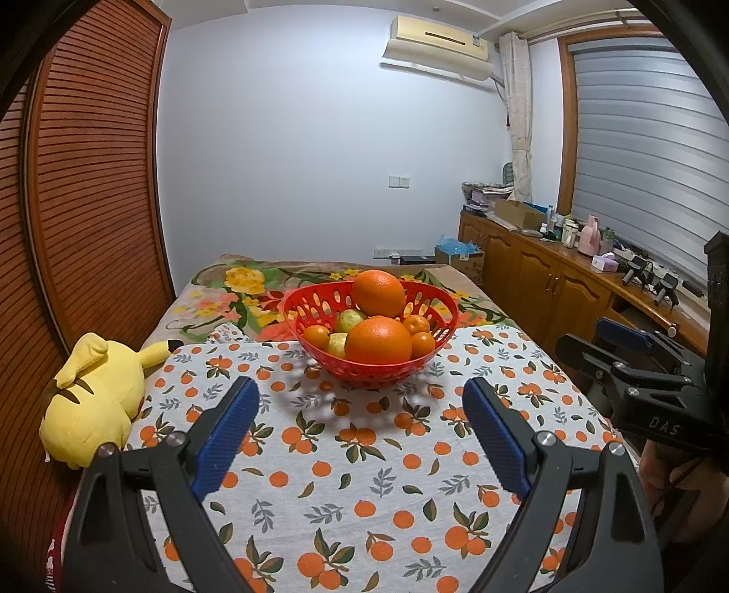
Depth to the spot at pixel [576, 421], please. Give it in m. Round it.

0.3 m

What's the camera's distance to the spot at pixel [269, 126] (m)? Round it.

1.7 m

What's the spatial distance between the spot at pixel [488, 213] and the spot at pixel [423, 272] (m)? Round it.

0.9 m

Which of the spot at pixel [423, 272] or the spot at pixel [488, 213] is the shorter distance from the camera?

the spot at pixel [423, 272]

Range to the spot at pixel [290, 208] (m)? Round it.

2.0 m

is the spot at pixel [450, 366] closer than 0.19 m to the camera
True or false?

false

